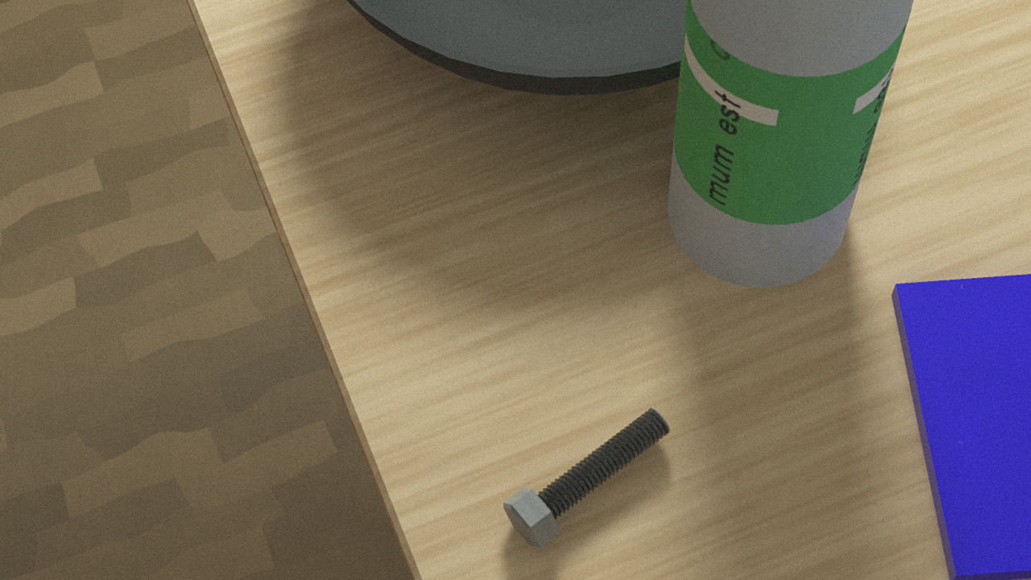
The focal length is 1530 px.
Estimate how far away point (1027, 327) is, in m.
0.480
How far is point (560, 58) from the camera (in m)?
0.538
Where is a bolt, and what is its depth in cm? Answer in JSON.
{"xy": [581, 479], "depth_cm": 45.7}
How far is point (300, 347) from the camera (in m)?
1.509
